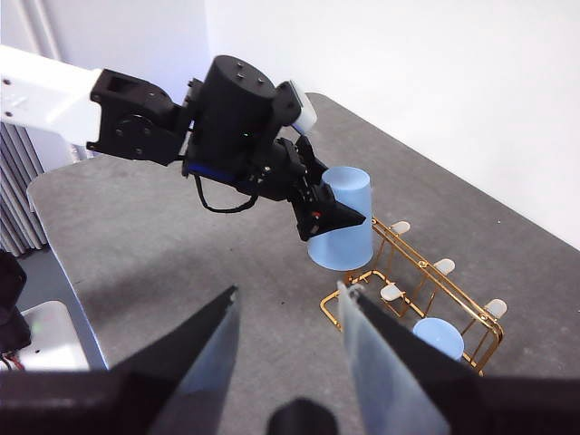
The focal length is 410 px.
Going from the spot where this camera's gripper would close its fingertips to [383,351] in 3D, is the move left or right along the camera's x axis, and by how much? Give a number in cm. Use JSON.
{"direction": "right", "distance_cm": 1.8}

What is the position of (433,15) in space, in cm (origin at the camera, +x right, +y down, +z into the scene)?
(27.0, -39.7, 81.4)

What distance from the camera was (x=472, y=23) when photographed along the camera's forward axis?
761mm

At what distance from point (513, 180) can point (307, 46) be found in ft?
2.125

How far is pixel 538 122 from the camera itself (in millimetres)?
744

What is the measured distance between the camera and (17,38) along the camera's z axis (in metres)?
1.140

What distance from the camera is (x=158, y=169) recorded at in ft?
2.871

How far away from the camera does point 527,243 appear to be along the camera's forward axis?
78.1 cm

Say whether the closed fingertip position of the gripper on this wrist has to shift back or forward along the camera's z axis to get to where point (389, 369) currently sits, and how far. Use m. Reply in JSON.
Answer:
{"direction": "back", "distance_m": 0.034}

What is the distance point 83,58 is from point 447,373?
1.496m

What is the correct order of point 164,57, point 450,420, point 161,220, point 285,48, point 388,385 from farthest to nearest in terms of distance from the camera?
point 164,57 > point 285,48 > point 161,220 > point 388,385 > point 450,420

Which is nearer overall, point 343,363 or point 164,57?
point 343,363

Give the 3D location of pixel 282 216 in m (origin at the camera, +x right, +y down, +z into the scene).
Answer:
(-0.029, 0.000, 0.796)

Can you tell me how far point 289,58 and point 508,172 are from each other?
0.707 meters

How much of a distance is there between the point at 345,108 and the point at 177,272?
0.679m

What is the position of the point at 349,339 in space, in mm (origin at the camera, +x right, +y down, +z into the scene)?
(15, 36, 118)

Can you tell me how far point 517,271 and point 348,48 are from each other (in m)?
0.651

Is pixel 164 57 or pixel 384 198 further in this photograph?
pixel 164 57

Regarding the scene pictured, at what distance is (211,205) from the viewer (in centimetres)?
80.8

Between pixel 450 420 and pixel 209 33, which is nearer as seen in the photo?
pixel 450 420

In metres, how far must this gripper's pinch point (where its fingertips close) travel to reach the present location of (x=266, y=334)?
0.511

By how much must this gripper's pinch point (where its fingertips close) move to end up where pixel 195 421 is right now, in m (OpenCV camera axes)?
(-0.022, 0.013, -0.037)

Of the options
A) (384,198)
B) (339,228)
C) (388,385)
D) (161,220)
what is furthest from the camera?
(384,198)

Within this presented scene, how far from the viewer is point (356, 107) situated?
1.092 meters

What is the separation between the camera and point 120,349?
580mm

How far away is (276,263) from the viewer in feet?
2.334

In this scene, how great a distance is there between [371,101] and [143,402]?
1.057 metres
